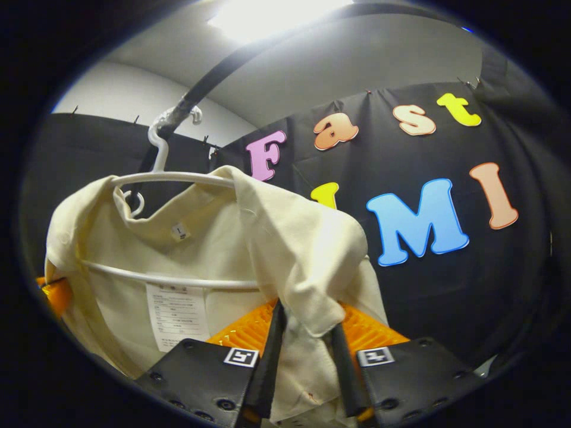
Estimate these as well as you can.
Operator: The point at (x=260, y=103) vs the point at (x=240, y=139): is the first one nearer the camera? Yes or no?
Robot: no
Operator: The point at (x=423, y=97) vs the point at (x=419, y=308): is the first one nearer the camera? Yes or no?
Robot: no
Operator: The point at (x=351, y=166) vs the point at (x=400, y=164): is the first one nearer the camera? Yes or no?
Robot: no
